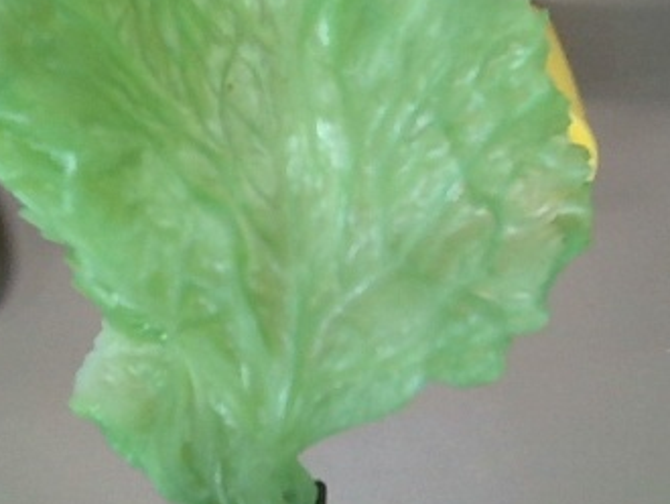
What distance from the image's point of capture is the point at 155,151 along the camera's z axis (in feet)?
0.392

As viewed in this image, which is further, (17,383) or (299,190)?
(17,383)

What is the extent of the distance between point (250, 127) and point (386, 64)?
0.077 ft

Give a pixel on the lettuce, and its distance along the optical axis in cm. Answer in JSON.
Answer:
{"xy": [271, 220], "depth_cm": 12.3}

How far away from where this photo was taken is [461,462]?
1.857ft

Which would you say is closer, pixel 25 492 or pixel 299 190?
pixel 299 190

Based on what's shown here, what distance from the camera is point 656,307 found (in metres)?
0.469

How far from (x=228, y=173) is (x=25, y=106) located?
0.031m

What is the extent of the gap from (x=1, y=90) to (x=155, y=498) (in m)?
0.578

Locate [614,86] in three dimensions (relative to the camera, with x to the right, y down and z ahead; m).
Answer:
(0.142, -0.084, 0.397)

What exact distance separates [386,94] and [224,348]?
1.86 inches

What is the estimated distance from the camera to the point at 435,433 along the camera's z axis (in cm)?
55.4

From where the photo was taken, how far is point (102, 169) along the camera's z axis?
11.7 cm

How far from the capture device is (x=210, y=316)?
0.401 ft

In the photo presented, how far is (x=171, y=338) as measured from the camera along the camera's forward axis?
0.122 metres

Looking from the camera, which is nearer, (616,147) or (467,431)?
(616,147)

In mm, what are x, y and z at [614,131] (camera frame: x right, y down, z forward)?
(146, -63, 411)

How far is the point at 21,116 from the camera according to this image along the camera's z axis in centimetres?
11.5
